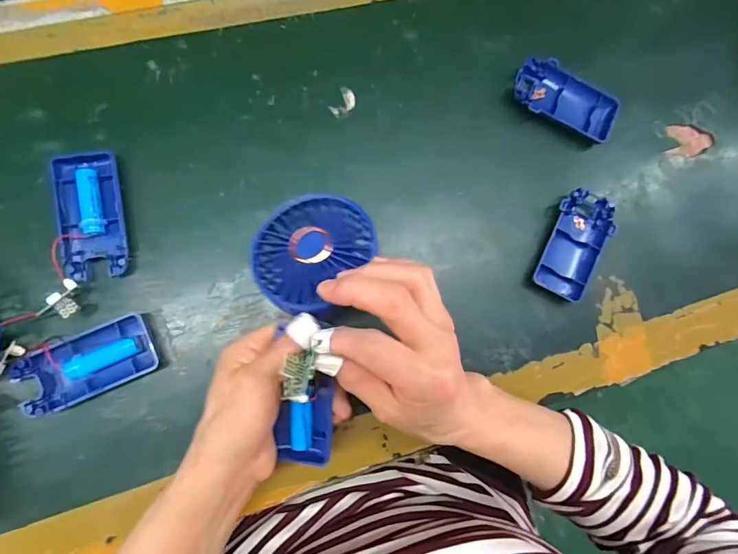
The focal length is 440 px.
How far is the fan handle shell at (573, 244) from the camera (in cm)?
37.7
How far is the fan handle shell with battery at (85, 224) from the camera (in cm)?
33.4
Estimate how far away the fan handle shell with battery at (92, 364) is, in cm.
32.3
